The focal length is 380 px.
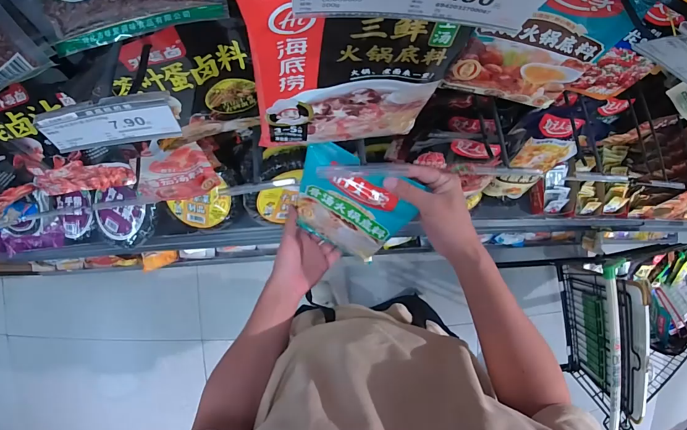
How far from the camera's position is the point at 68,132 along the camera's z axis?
19.8 cm

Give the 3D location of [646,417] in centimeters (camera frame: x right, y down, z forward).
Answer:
(205.7, 125.4, 164.7)

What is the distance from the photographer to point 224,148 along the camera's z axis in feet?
2.474

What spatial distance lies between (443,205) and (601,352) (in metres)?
0.907

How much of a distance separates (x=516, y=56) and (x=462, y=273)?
0.259 meters

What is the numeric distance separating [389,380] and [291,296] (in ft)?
0.820

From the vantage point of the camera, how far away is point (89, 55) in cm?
25.7

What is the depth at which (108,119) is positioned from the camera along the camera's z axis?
198 mm

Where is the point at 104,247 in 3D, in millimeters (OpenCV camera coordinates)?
(-618, 69, 842)

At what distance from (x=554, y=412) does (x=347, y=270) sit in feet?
3.899

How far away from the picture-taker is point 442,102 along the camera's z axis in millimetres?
535

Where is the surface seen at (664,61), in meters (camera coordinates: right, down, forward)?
(0.185, -0.096, 0.147)

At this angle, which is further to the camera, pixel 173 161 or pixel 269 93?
pixel 173 161

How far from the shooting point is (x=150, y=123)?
212mm

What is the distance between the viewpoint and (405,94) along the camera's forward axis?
0.952 ft

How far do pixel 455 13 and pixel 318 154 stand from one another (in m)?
0.339

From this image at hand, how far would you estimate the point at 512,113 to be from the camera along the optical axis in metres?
0.520

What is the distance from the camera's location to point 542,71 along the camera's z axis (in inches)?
13.33

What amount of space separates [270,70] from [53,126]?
0.491ft
